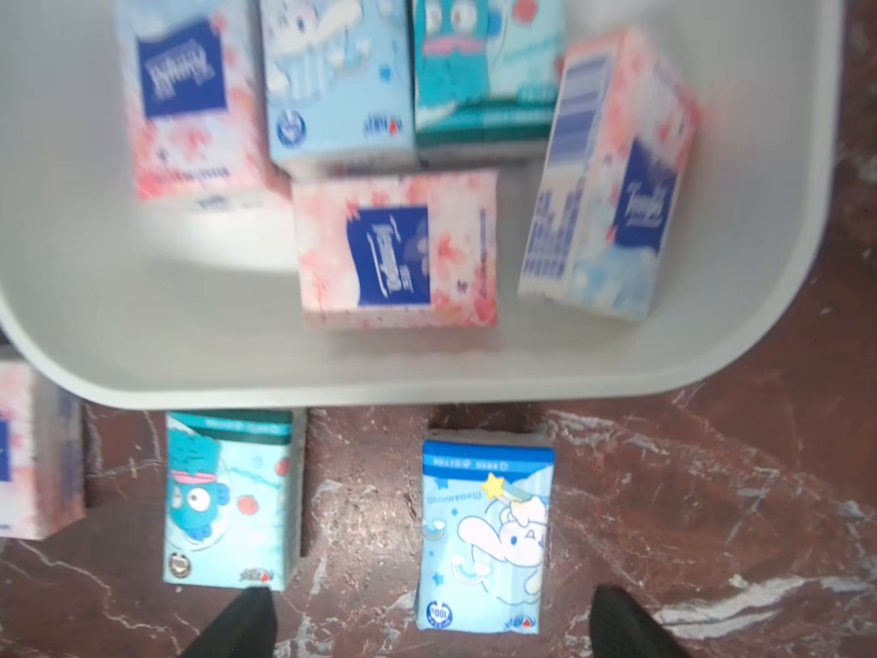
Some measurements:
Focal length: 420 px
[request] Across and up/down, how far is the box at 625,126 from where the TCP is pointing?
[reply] 57 mm to the right and 92 mm up
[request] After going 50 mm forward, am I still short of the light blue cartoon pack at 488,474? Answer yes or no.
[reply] yes
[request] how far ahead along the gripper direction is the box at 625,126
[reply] 80 mm
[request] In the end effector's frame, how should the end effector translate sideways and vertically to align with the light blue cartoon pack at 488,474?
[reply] 21 mm to the right and 20 mm down
